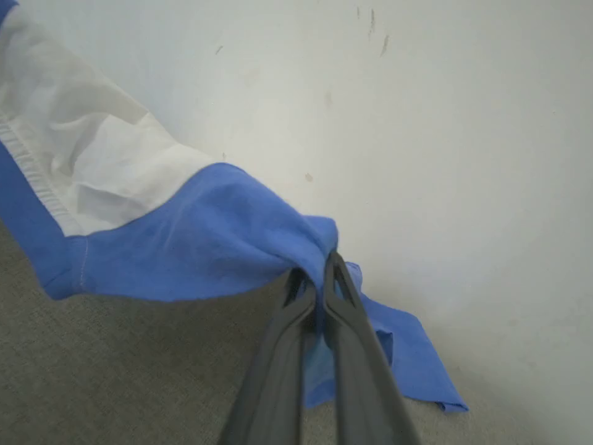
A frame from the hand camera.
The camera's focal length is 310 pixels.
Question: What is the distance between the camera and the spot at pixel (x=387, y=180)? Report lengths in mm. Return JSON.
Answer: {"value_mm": 297}

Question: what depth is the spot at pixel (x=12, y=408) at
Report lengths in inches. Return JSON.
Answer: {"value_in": 5.9}

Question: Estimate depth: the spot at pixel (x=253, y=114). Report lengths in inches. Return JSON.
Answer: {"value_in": 14.7}

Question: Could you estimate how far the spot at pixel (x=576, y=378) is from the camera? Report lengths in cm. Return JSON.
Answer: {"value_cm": 24.2}

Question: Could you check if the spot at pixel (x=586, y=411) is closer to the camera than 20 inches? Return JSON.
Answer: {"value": true}

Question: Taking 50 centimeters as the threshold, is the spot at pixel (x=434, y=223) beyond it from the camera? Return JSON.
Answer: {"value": false}

